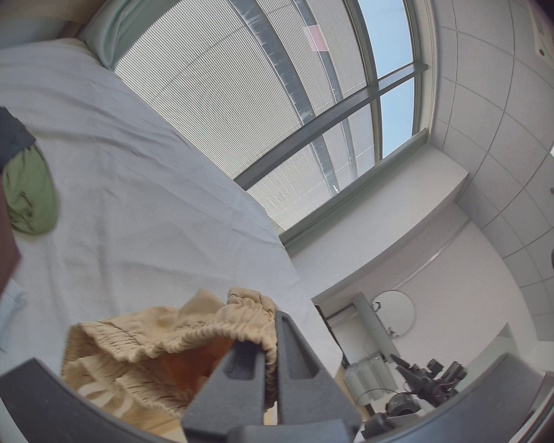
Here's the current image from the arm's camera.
depth to the spot at pixel (x=411, y=122) - 1.84 meters
estimated 3D distance, the spot at pixel (x=170, y=298) to the spot at pixel (x=366, y=83) - 2.12 meters
the spot at pixel (x=376, y=261) distance to camera - 1.97 meters
the spot at pixel (x=218, y=120) distance to camera - 1.07 meters
